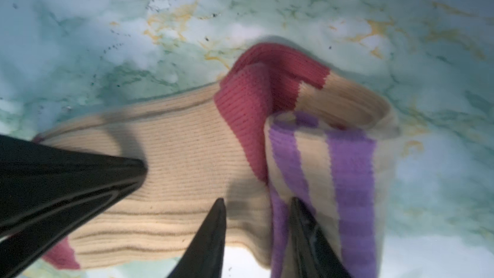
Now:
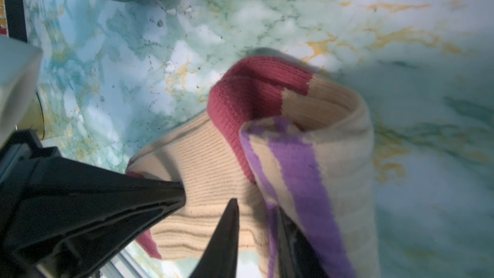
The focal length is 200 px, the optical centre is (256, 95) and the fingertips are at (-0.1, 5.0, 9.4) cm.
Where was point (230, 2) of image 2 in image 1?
out of view
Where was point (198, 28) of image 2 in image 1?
out of view
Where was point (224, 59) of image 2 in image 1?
[258, 12]
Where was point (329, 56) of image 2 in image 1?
[385, 39]
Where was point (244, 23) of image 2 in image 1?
out of view
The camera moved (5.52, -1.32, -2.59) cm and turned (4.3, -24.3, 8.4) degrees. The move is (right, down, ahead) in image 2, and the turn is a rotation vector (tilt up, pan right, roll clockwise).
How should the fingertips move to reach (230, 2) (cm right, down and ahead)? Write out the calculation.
In image 1: out of view, so can't triangulate
Depth ≈ 11.1 cm
Right of the camera ≈ -1.5 cm
Down from the camera ≈ -4.8 cm
Offset = (right, down, depth) - fingertips = (-1.5, -4.8, 11.1) - (-0.1, 5.0, 9.4) = (-1.4, -9.8, 1.7) cm
Would closing now pinch that exact spot? no
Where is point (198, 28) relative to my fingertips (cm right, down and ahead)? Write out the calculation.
In image 1: out of view, so can't triangulate
Depth ≈ 12.6 cm
Right of the camera ≈ -3.7 cm
Down from the camera ≈ -4.0 cm
Offset = (right, down, depth) - fingertips = (-3.7, -4.0, 12.6) - (-0.1, 5.0, 9.4) = (-3.6, -9.0, 3.2) cm
Would closing now pinch that exact spot? no
